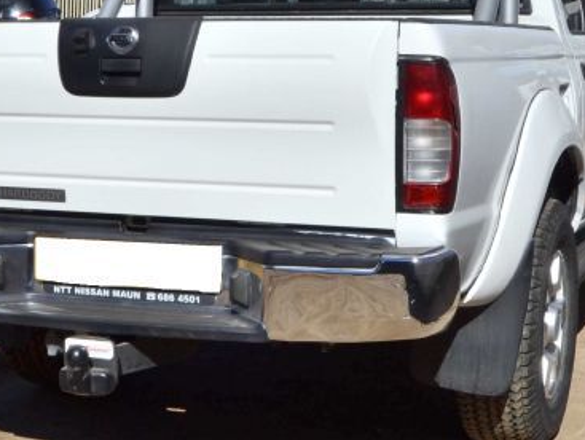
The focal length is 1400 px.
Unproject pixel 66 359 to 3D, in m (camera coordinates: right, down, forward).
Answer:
(-0.66, 0.40, 4.08)

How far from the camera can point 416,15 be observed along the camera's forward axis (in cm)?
526

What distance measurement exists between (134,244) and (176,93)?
0.45 metres

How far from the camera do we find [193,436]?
16.0 ft

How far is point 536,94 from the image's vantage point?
4.47m

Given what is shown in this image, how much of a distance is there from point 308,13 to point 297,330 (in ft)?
6.82

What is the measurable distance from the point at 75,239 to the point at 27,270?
0.18 m

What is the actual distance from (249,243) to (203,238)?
164mm

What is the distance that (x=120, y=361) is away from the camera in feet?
13.2

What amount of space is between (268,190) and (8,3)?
14034 millimetres

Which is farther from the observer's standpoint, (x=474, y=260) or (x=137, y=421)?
(x=137, y=421)

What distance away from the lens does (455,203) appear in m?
3.72

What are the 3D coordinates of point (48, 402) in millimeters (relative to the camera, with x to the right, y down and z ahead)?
(-912, 681, 5269)

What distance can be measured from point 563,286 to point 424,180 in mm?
1230

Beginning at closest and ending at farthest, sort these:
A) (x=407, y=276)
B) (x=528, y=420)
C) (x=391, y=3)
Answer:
1. (x=407, y=276)
2. (x=528, y=420)
3. (x=391, y=3)

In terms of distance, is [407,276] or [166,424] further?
[166,424]

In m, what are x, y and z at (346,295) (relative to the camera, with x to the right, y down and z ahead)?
(0.14, 0.20, 3.68)

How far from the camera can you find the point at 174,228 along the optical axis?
399cm

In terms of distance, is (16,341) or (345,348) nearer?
(16,341)

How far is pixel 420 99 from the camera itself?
12.0ft

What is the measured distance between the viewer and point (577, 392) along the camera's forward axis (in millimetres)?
5324

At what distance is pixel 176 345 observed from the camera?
4.11m

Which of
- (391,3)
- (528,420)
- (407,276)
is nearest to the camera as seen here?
(407,276)
